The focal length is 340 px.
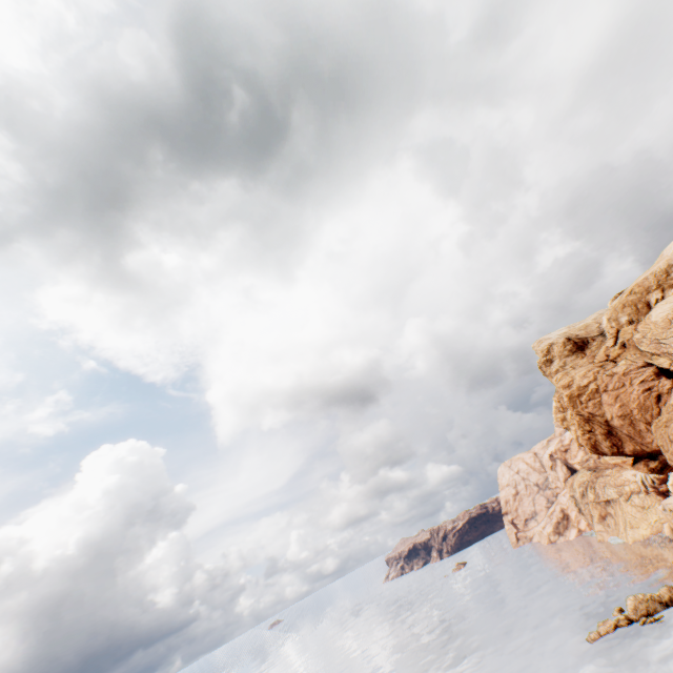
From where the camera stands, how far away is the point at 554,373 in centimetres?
6234

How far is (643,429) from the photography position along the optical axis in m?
43.9

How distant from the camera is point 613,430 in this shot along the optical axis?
48.2 metres

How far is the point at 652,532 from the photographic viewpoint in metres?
78.9

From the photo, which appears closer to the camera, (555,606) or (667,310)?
(667,310)

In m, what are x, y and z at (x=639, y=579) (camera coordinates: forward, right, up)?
(63.44, 57.19, -45.89)

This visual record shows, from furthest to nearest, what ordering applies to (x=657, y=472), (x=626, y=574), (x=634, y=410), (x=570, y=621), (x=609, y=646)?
(x=626, y=574) → (x=570, y=621) → (x=609, y=646) → (x=657, y=472) → (x=634, y=410)

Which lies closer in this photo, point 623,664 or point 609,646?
point 623,664

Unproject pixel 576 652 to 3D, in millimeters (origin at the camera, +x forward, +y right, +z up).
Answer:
(53062, 37890, -49829)

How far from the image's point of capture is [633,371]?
147 feet

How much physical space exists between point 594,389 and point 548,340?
759 inches

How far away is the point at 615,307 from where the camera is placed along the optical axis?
176 ft

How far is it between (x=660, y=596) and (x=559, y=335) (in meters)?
43.6

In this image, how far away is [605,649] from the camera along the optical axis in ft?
165

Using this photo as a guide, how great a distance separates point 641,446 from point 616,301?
2286 cm

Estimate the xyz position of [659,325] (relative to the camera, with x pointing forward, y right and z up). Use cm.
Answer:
(4566, 4387, 150)

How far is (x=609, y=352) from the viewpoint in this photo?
2067 inches

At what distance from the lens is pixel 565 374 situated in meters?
57.6

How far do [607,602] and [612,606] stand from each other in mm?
2444

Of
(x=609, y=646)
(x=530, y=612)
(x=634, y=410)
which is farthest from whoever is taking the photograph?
(x=530, y=612)

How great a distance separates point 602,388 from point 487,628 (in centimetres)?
6645

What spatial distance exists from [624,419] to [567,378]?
12015mm

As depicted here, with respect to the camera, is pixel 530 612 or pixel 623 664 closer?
pixel 623 664
